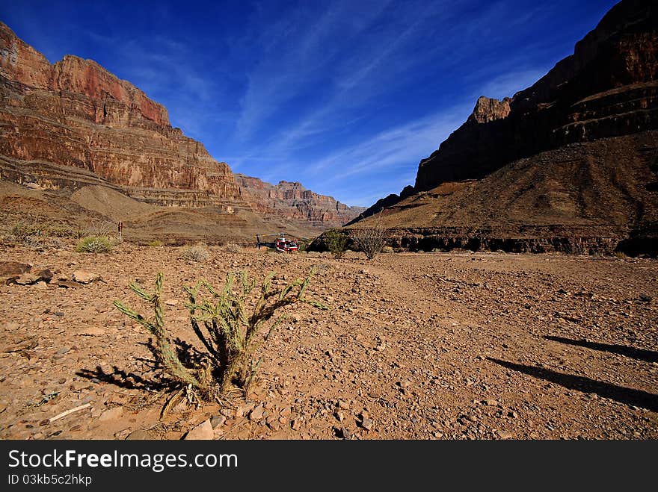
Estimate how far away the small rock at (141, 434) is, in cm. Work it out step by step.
Endpoints: (125, 437), (154, 437)
Real size ≈ 21.6 cm
Apparent size = 154 − 125 = 29 px
Focal length ≈ 280 px
Depth = focal length × real size / apparent size = 280 × 21.6 / 29 = 208.6 cm
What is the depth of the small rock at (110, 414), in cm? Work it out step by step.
Endpoints: (98, 417), (123, 411)
Real size ≈ 21.1 cm
Apparent size = √((123 − 98)² + (417 − 411)²) = 26 px
Depth = focal length × real size / apparent size = 280 × 21.1 / 26 = 227.2 cm
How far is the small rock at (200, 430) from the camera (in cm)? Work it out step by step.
Endpoints: (185, 436), (214, 436)
Real size ≈ 21.8 cm
Apparent size = 214 − 185 = 29 px
Depth = focal length × real size / apparent size = 280 × 21.8 / 29 = 210.5 cm
